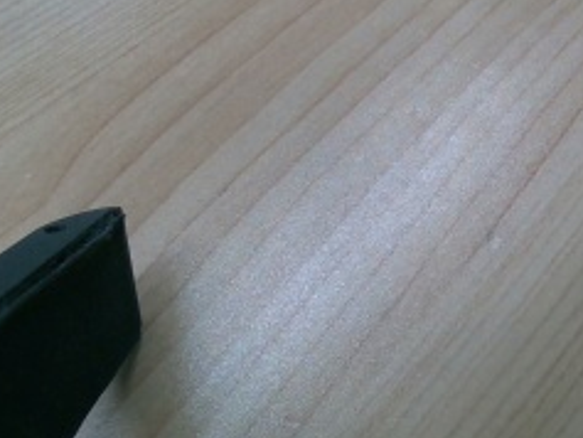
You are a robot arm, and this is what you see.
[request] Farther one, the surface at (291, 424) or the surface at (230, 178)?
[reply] The surface at (230, 178) is deeper.
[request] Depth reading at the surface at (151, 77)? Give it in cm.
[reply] I'd say 12.5 centimeters.
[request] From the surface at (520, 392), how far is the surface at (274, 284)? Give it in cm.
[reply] ~4.9 centimeters
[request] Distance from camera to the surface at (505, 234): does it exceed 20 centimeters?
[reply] No
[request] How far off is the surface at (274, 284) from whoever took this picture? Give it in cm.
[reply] About 10.3 centimeters from the camera.
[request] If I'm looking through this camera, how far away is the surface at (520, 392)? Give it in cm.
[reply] That's 8.9 centimeters.
